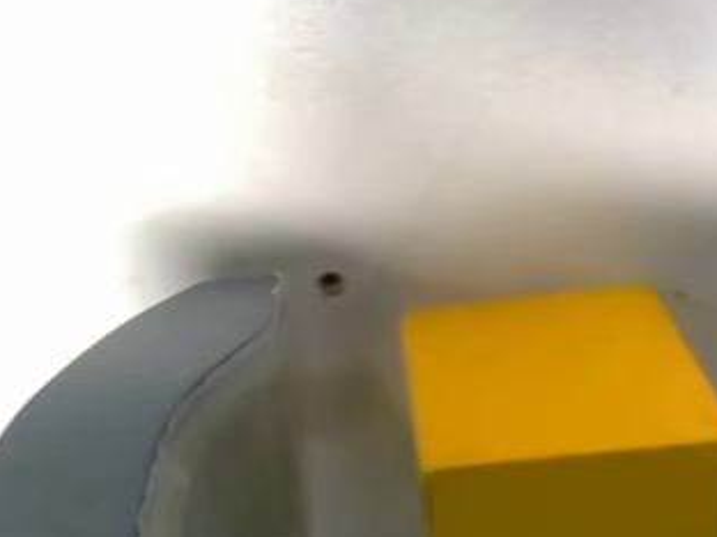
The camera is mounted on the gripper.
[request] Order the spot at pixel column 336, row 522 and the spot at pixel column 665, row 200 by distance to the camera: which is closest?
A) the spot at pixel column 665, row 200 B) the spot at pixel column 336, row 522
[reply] A
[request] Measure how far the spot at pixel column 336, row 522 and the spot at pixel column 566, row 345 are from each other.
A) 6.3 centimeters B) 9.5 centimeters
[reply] A
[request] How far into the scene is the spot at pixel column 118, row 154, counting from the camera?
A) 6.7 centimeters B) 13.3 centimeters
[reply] B
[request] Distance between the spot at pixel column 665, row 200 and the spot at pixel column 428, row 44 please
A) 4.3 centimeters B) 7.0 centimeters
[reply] A
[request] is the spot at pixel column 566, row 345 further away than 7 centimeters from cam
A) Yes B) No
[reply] A
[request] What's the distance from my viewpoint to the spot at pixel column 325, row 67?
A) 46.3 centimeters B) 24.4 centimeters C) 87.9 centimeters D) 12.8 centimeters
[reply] D
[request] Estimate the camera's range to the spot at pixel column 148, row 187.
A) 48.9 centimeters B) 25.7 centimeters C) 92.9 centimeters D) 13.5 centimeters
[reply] D
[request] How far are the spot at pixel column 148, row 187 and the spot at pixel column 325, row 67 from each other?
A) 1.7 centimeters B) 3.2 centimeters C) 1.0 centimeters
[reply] B
